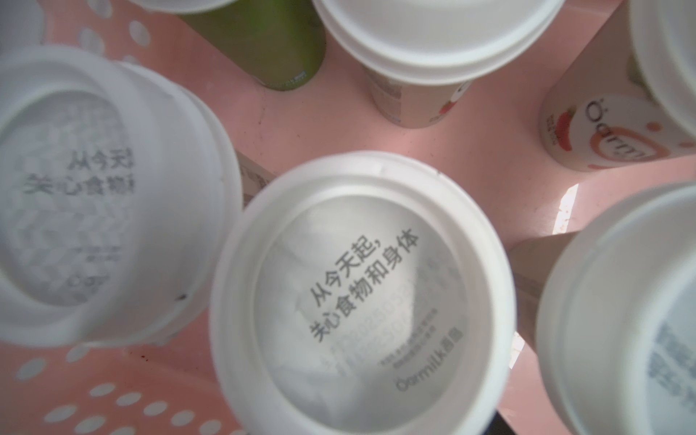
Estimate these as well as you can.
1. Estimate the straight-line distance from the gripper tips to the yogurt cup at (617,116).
My estimate: 12.2 cm.
